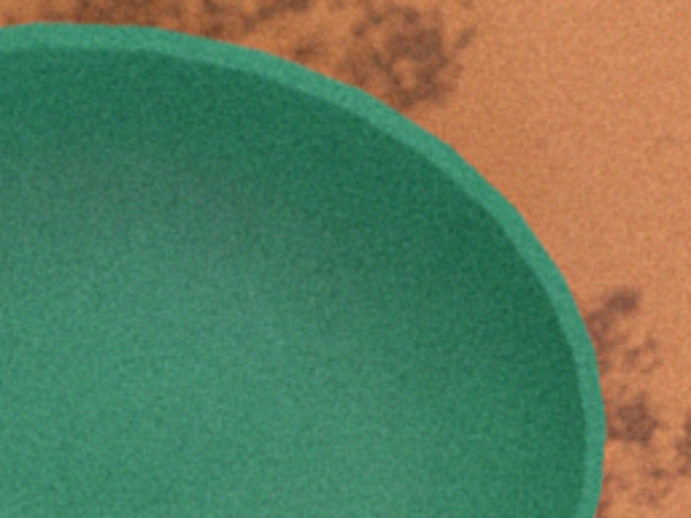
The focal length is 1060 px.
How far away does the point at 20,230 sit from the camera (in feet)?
0.575

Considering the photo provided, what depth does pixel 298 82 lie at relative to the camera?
13.1 centimetres

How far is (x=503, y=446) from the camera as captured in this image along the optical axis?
0.611 ft

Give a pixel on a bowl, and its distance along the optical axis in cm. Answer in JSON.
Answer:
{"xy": [79, 389], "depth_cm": 19.4}

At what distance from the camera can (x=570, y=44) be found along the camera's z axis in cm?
17.8

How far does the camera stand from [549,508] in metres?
0.181

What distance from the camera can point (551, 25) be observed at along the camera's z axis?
17.6cm
